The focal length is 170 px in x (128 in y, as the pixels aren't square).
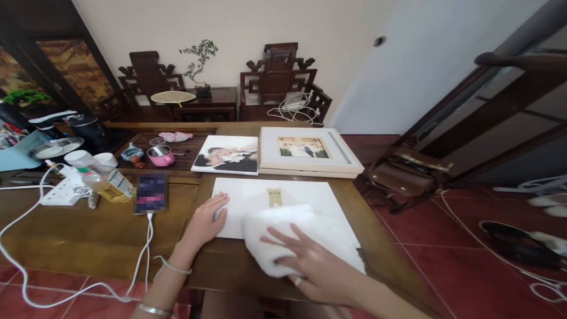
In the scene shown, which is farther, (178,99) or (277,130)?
(178,99)

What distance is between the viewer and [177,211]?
0.36 m

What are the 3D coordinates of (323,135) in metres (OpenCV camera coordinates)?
(0.135, -0.117, 0.715)

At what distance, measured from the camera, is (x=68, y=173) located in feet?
1.12

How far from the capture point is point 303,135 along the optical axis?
709 mm

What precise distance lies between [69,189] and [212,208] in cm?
44.8

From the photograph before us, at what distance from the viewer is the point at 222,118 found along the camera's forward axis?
1.60m

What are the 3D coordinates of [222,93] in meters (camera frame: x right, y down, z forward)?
(-0.467, -0.708, 1.302)

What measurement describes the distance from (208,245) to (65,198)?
1.437ft

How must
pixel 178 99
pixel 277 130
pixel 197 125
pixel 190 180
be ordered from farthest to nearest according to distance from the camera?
pixel 178 99 → pixel 197 125 → pixel 277 130 → pixel 190 180

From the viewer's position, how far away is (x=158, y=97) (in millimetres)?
1043

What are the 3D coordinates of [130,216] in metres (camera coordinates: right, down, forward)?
(-0.358, 0.185, 0.316)

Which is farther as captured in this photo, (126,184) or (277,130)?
(277,130)

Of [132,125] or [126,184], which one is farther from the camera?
[132,125]

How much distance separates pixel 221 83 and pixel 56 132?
5.794 ft

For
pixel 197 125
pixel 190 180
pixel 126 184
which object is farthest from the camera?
pixel 197 125

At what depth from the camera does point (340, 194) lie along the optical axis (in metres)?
0.52

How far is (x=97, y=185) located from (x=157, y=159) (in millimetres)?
225

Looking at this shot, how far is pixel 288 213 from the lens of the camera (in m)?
0.39

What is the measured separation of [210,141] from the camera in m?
0.61

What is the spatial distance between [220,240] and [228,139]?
18.34 inches

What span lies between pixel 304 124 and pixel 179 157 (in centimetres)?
62.4

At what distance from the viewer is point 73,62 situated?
855mm
